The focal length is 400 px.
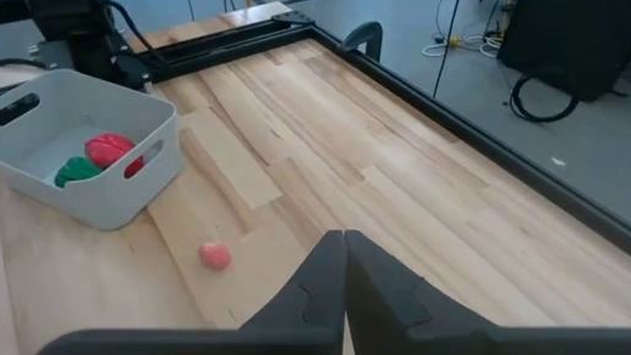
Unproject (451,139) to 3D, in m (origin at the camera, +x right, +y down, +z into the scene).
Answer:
(0.183, -0.052, 0.533)

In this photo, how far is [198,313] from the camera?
34.6 centimetres

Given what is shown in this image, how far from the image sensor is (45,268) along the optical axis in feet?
1.220

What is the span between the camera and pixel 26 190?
414mm

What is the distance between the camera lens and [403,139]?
53.0cm

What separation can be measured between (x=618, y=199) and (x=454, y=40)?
140.1 centimetres

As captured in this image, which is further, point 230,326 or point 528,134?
point 528,134

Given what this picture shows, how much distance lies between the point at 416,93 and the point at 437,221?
232 millimetres

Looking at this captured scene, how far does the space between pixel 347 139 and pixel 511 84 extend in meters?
2.059

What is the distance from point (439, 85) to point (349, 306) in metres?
2.294

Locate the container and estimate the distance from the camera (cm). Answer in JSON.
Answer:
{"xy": [124, 191], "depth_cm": 38.5}

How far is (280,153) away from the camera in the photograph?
50.1 cm

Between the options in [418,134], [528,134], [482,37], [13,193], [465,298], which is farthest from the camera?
[482,37]

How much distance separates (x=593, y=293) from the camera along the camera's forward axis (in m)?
0.376

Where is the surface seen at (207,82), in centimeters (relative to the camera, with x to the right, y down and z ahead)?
(-17.0, -15.0, 61.5)

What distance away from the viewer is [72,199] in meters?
0.370

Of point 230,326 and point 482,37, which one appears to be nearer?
point 230,326

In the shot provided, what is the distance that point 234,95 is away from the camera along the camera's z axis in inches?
23.24
